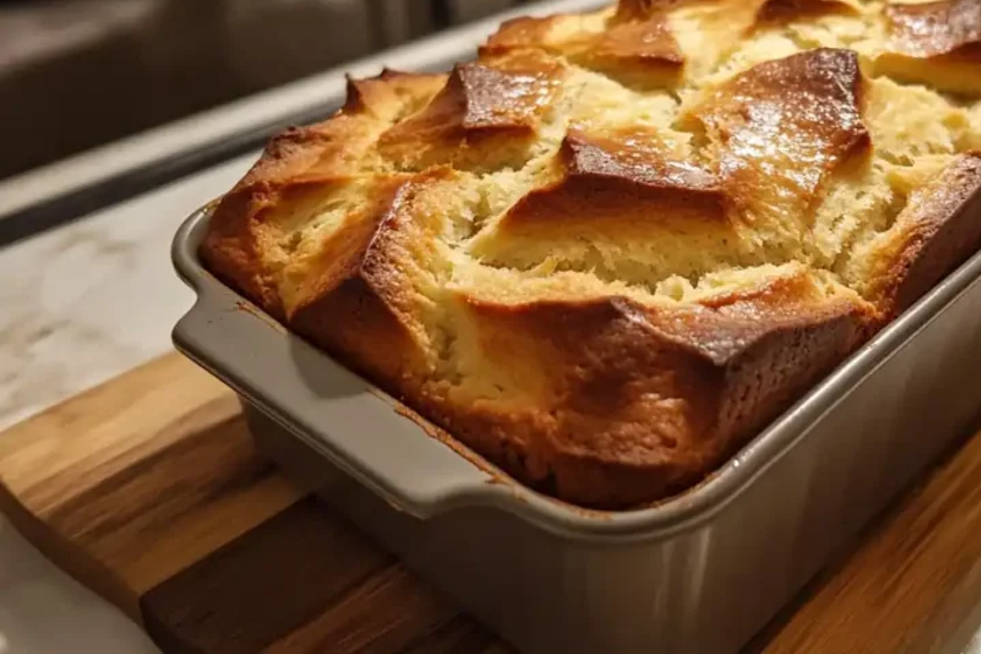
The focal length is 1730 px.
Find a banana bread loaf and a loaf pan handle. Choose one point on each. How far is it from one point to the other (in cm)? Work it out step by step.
Banana bread loaf: pixel (684, 194), depth ≈ 33.0 cm
Loaf pan handle: pixel (322, 397), depth ≈ 30.8 cm
Difference in the image plane ≈ 7.4 cm
Depth difference = 33.0 − 30.8 = 2.2 cm
Total distance = √(difference in the image plane² + depth difference²) = √(7.4² + 2.2²) = 7.7 cm
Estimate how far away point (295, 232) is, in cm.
33.9
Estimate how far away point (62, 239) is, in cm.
40.6
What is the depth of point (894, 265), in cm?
33.5
